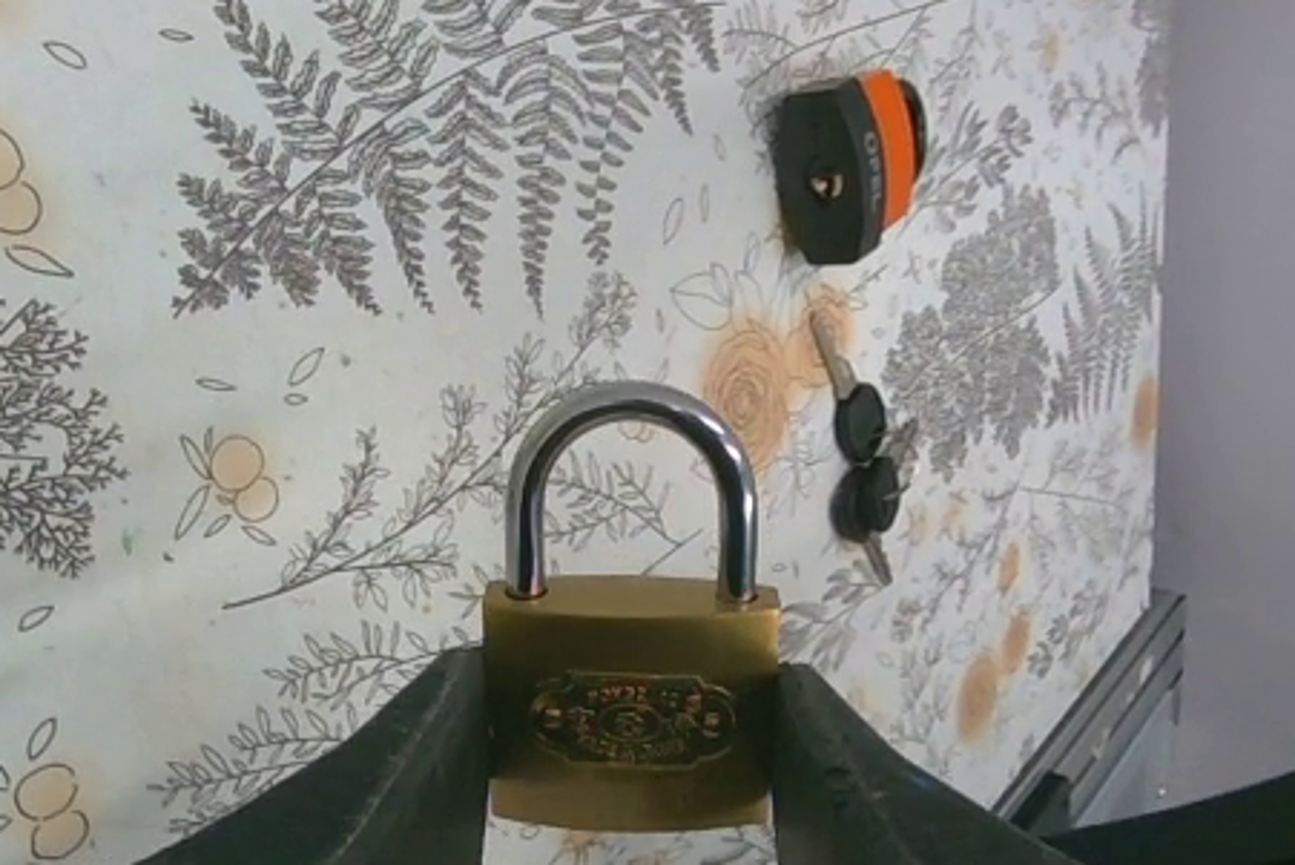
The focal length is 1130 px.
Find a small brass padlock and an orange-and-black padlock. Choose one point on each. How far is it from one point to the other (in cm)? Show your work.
Small brass padlock: at (633, 705), depth ≈ 13.5 cm
Orange-and-black padlock: at (851, 159), depth ≈ 28.8 cm
Offset across the image ≈ 13.0 cm
Depth offset = 28.8 − 13.5 = 15.3 cm
Straight-line distance = √(offset across the image² + depth offset²) = √(13.0² + 15.3²) = 20.1 cm
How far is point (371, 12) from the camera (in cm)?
20.1
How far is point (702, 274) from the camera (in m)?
0.285
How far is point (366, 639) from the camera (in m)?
0.222
